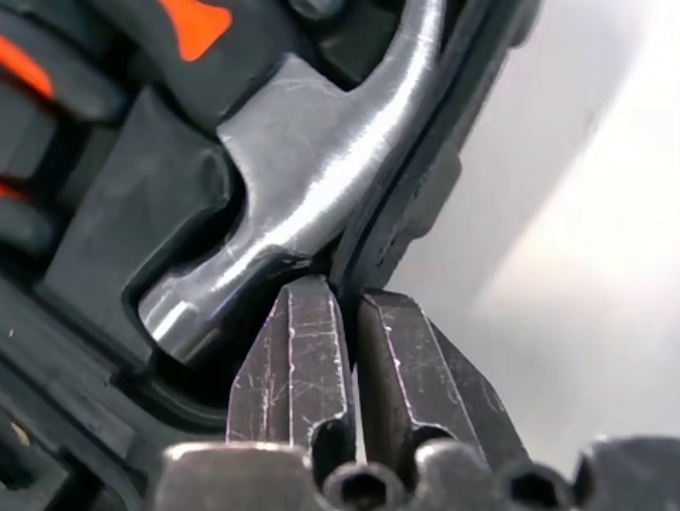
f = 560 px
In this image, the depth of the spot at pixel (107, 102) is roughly 5.0 in.
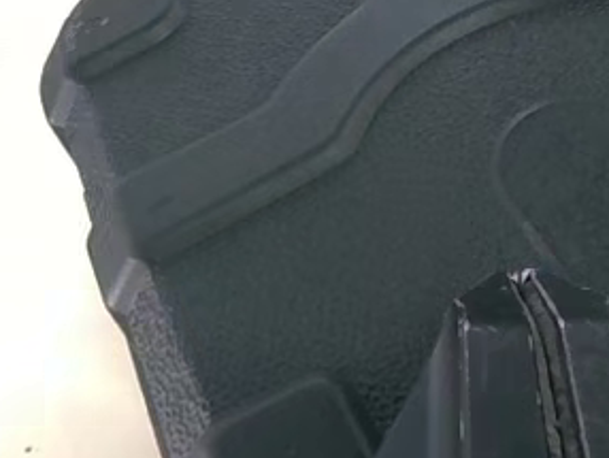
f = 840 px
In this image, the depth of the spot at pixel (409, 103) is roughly 5.4 in.
